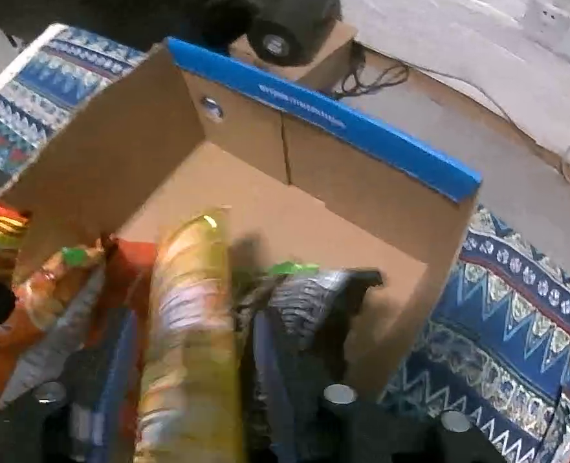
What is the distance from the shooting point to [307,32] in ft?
2.28

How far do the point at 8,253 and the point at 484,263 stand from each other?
0.938ft

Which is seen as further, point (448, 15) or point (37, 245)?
point (448, 15)

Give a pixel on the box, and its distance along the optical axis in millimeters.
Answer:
[341,183], 267 millimeters

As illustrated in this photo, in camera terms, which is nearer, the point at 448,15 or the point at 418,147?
the point at 418,147

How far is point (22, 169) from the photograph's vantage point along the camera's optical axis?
201 millimetres

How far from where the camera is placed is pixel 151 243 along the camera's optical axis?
0.915 feet

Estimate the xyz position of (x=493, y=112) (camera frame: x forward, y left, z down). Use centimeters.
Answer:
(77.5, -47.6, -25.1)

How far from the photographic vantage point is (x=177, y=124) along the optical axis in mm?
303

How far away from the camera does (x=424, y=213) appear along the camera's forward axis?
9.05 inches

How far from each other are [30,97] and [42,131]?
56 mm

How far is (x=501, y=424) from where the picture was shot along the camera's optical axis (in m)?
0.23

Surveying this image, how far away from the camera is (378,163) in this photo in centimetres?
22.5

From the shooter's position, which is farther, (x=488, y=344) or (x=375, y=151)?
(x=488, y=344)

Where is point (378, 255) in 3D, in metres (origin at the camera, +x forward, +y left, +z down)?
(0.288, -0.069, 0.017)

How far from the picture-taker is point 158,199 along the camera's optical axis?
1.044 ft

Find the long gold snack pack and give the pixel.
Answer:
(189,383)

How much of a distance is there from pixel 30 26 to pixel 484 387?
2.525 ft

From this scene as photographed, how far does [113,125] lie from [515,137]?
0.85 meters
